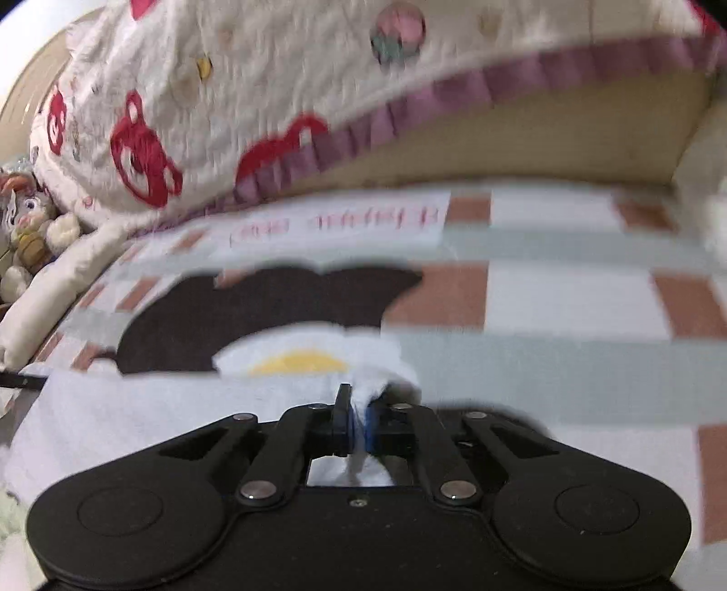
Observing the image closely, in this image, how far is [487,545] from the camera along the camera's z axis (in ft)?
0.140

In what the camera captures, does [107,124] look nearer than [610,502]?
No

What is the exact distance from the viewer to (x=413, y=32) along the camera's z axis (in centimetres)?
26.7

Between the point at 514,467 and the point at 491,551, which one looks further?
the point at 514,467

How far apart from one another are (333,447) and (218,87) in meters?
0.481

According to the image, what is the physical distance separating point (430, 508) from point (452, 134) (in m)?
0.379

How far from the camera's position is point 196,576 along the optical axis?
35 mm

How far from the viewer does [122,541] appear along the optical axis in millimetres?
36

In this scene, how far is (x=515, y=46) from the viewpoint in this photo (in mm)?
238

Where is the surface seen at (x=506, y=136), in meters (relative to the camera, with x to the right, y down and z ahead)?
(0.164, -0.201, 0.313)

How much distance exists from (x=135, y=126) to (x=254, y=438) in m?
0.617

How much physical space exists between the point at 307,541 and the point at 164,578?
24 millimetres

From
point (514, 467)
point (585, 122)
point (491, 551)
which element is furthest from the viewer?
point (585, 122)

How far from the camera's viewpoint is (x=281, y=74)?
0.336 metres

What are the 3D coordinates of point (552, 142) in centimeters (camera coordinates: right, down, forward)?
(21.5, -19.5, 29.7)

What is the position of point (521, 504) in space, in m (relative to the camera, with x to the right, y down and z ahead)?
(0.029, 0.034, 0.050)

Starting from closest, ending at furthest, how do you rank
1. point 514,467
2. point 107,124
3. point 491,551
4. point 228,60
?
point 491,551
point 514,467
point 228,60
point 107,124

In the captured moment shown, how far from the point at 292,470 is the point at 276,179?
45.0 centimetres

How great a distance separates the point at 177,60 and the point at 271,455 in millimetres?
549

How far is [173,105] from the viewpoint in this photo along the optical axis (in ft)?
1.269

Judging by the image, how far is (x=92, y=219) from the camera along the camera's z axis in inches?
24.26

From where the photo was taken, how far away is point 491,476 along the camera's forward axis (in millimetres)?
69
